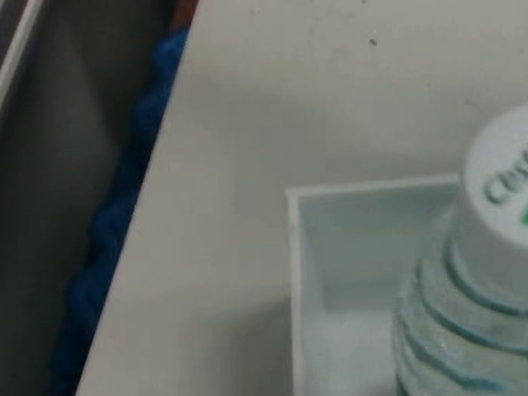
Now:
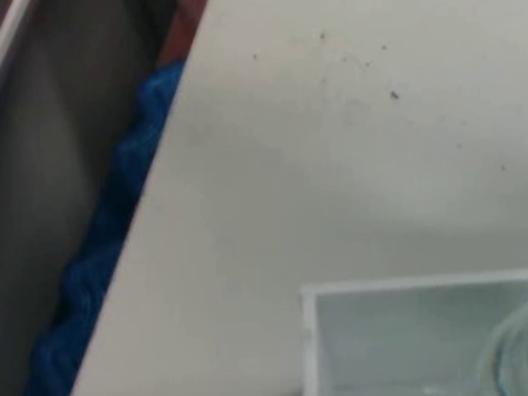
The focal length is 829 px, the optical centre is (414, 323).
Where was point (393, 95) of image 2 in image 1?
[372, 42]
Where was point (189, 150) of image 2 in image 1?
[196, 95]
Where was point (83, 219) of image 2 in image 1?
[107, 175]
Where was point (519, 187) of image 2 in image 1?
[479, 120]
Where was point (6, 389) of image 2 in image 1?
[44, 327]
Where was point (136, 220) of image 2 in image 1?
[153, 155]
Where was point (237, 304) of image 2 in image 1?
[239, 223]
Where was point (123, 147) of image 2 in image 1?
[140, 105]
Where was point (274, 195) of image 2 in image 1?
[269, 132]
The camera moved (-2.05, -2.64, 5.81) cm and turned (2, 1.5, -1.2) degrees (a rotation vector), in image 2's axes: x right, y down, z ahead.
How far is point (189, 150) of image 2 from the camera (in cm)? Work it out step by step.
In image 1: (196, 95)
Lens distortion: small
Corrected for the turn = (196, 95) rotated by (-2, -1.5, 1.2) degrees = (179, 120)
Disparity in y = 120 - 150 = -30 px
Pixels from centre = 120 - 323 = -203 px
Depth = (focal length · move down - pixels from centre · move ahead) / disparity = (829 · (-2.64) - (-203) · 5.81) / (-30) = (-2188.56 - (-1179.43)) / (-30) = -1009.13 / (-30) = 33.6 cm
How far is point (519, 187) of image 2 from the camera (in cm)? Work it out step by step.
In image 1: (479, 120)
Lens distortion: small
Corrected for the turn = (479, 120) rotated by (-2, -1.5, 1.2) degrees = (461, 152)
Disparity in x = 461 - 519 = -58 px
Pixels from centre = 461 - 414 = 47 px
Depth = (focal length · move right - pixels from centre · move ahead) / disparity = (829 · (-2.05) - 47 · 5.81) / (-58) = (-1699.45 - 273.07) / (-58) = -1972.52 / (-58) = 34.0 cm
